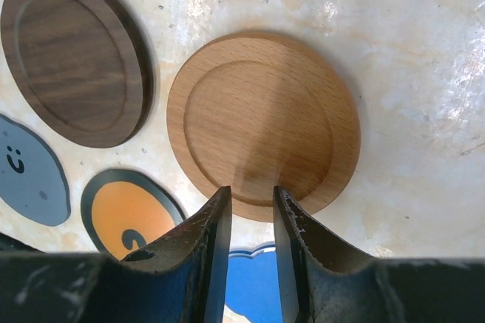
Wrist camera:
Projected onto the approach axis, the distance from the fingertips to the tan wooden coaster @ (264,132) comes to 0.016 meters.
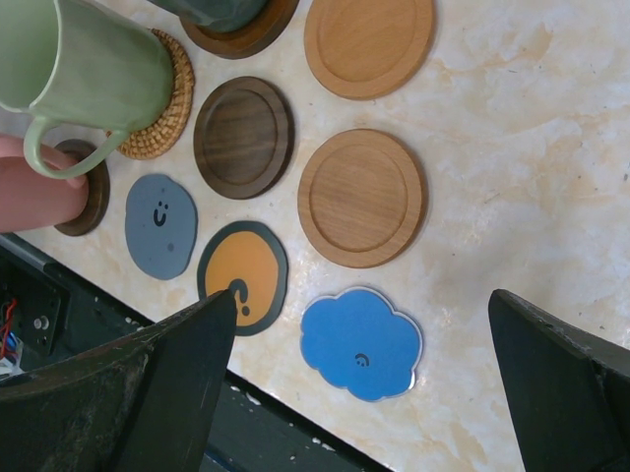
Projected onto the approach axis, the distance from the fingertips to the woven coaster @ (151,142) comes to 0.206 meters.
